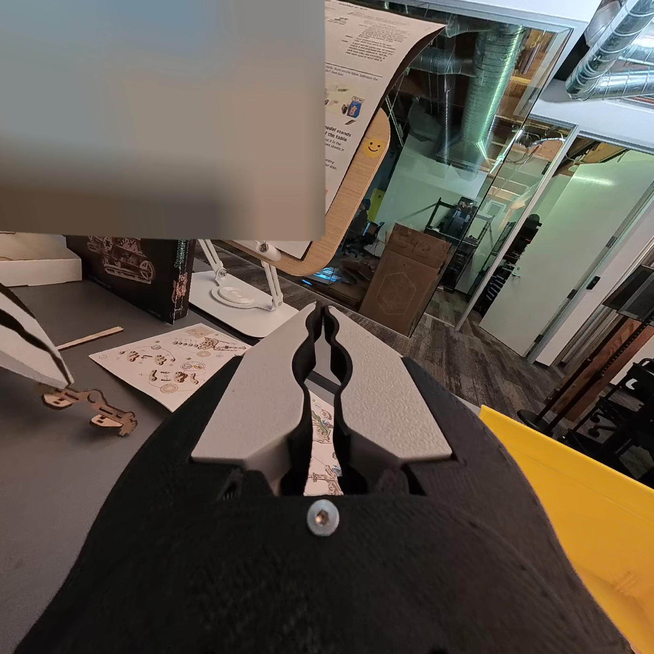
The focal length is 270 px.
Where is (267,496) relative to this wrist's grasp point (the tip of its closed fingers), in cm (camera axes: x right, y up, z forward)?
(-1.0, -4.7, -9.8)

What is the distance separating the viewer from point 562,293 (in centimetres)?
327.7

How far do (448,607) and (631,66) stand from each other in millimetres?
3971

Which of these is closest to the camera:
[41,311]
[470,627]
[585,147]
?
[470,627]

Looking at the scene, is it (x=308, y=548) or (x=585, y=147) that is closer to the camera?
(x=308, y=548)

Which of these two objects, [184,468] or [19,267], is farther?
[19,267]

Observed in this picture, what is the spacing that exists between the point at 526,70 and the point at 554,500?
4517 millimetres

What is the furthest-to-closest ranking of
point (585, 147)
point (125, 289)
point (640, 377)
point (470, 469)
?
point (585, 147) → point (640, 377) → point (125, 289) → point (470, 469)

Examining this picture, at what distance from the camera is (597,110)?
8.777ft

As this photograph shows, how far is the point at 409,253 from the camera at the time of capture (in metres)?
2.56

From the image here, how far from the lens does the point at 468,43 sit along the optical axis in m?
3.10

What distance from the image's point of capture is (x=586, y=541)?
0.25 meters

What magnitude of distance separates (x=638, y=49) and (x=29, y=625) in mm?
3798

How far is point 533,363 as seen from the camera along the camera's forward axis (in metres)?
3.54

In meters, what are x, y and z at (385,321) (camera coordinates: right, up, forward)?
(0.604, 0.058, 2.821)

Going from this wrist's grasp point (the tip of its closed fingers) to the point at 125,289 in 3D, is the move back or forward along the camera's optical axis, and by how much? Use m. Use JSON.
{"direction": "forward", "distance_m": 0.226}

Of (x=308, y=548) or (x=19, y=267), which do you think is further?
(x=19, y=267)

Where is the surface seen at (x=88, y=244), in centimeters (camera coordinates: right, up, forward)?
(-32.7, 11.3, 37.6)

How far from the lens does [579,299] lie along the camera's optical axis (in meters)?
3.12

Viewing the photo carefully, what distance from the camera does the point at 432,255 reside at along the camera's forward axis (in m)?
2.47

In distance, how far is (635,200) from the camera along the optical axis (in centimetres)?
283.1

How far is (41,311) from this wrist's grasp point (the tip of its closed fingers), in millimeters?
360

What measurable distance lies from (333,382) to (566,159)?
13.864 ft

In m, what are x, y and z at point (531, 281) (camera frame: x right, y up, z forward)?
(2.659, 0.591, 3.567)

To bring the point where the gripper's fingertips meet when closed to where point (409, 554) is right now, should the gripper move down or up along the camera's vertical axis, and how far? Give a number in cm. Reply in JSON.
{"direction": "down", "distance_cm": 5.1}

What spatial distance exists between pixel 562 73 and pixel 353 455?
4.08 meters

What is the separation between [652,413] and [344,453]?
187.1 cm
